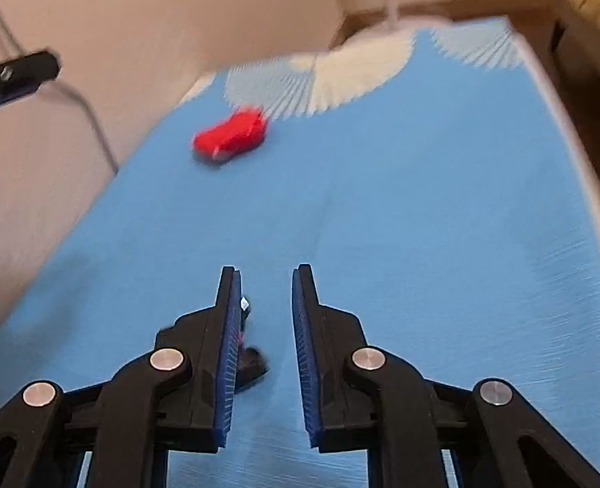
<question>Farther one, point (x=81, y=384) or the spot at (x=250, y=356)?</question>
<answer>point (x=81, y=384)</answer>
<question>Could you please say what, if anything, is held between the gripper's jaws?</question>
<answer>The gripper's jaws are open, with nothing clearly held between them.</answer>
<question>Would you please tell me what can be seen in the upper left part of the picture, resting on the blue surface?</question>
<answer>It is a small, bright red object with an irregular, crumpled-looking shape.</answer>
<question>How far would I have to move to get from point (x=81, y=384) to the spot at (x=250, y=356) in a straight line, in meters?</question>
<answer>about 0.138 m</answer>
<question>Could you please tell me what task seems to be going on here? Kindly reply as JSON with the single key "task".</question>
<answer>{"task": "reaching towards a small dark object on a flat surface with a gripper"}</answer>
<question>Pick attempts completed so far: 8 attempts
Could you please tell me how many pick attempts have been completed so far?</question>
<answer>So far, 8 pick attempts have been completed.</answer>
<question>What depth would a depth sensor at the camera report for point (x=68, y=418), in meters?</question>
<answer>about 0.064 m</answer>
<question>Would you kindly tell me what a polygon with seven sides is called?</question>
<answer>A polygon with seven sides is called a heptagon.</answer>
